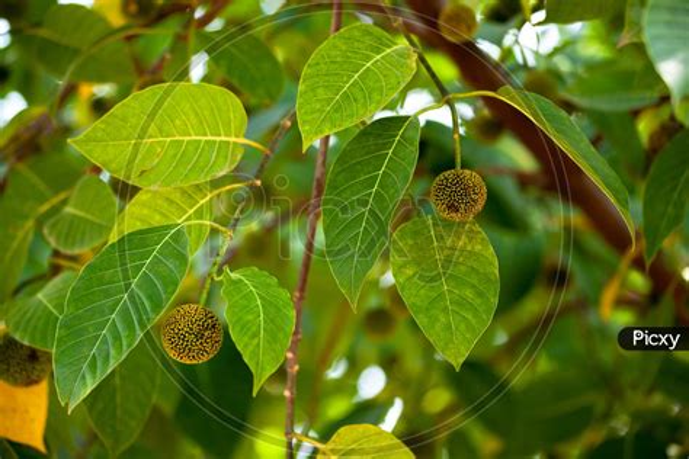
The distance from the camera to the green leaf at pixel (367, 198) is 0.670 m.
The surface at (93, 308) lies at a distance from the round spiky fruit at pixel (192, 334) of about 0.045 m.
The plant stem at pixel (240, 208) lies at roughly 0.694 m from the camera.
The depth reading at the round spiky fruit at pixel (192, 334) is 0.681 m.
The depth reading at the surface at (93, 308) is 0.667 m.
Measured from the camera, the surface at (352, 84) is 0.659 m away.
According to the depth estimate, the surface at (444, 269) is 0.678 m from the camera.
